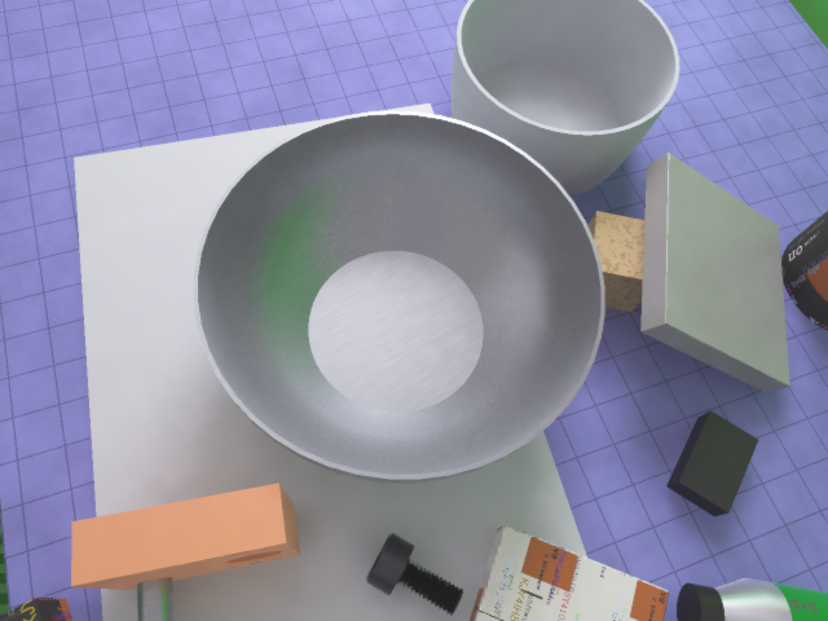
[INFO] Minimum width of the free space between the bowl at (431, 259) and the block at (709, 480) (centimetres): 10.0
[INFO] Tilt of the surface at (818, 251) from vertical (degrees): 0
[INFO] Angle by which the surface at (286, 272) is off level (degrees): 39
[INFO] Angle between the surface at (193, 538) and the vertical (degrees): 90
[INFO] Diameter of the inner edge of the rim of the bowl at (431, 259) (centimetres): 22.7
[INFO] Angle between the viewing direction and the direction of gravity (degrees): 25
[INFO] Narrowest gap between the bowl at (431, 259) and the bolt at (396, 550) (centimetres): 3.7
